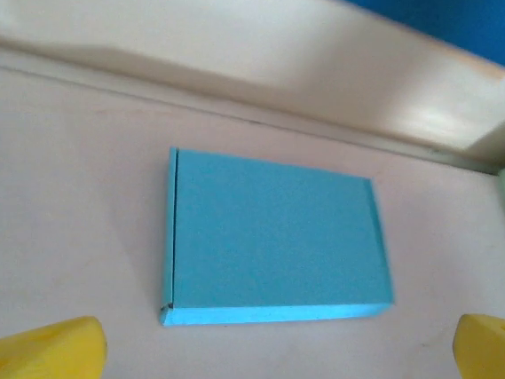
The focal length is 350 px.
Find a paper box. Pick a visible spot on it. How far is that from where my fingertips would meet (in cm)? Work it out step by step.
Where the fingertips would meet: pixel (278, 334), depth ≈ 9.4 cm
Paper box: pixel (278, 236), depth ≈ 29.1 cm
Forward = object depth − fingertip depth = 29.1 − 9.4 = 19.7 cm
Right of the fingertips ≈ 0.3 cm
Down from the fingertips ≈ -0.8 cm
Total distance = √(forward² + right² + down²) = √(19.7² + 0.3² + (-0.8)²) = 19.7 cm
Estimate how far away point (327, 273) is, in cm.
29.5
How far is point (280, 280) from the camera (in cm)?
27.5
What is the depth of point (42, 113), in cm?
28.6
